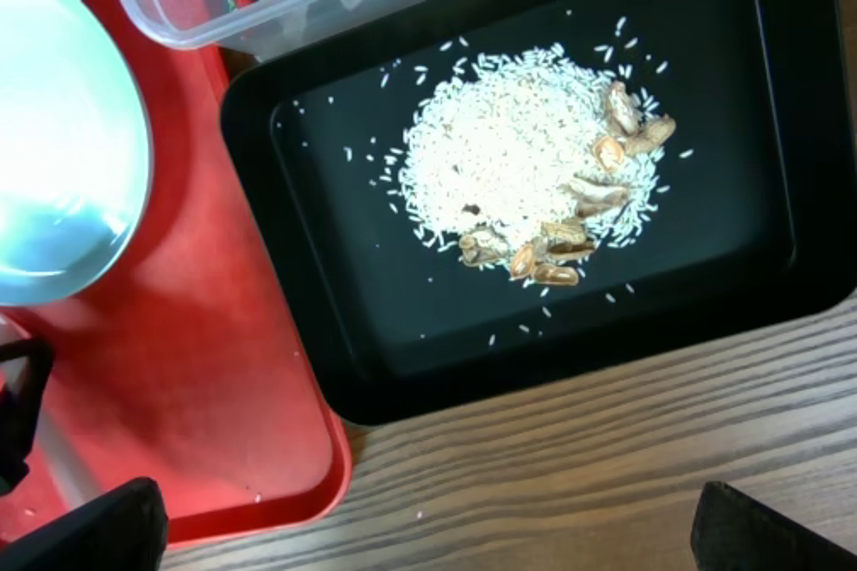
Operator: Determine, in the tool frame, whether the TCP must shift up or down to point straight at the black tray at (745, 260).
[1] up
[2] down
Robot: [2]
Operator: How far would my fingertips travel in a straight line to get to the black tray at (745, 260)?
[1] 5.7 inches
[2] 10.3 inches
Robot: [2]
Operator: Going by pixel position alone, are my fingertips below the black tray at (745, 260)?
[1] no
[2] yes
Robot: [2]
